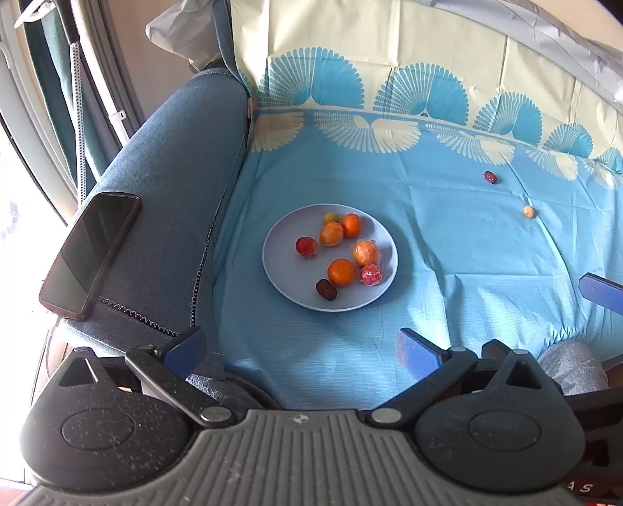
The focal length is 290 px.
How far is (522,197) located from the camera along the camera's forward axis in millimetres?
507

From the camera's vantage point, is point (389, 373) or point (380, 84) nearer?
point (389, 373)

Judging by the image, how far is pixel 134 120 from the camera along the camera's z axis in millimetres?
817

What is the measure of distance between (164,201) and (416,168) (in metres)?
0.492

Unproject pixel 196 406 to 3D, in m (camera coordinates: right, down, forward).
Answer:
(-0.027, 0.037, 0.063)

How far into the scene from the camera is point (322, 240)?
432mm

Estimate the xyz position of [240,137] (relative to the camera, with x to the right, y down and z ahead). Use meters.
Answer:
(-0.136, -0.260, 0.571)

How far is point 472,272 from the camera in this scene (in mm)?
408

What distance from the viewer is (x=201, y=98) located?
19.39 inches

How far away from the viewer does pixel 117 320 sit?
0.766 feet

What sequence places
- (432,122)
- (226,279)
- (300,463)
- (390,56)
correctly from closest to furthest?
1. (300,463)
2. (226,279)
3. (390,56)
4. (432,122)

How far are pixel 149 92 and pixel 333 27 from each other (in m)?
0.676

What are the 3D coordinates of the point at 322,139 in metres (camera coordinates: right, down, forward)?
(0.043, -0.276, 0.628)

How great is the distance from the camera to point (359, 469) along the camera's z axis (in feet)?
0.143

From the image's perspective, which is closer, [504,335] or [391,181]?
[504,335]

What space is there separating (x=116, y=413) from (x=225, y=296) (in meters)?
0.336

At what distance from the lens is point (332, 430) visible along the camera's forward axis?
5.5cm

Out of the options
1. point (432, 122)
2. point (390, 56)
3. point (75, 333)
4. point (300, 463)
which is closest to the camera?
point (300, 463)

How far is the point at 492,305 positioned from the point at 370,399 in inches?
9.22

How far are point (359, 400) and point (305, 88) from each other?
655mm

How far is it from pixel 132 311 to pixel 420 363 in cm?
25.9

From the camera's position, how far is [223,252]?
0.436 meters

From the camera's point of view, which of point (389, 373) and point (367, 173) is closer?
point (389, 373)
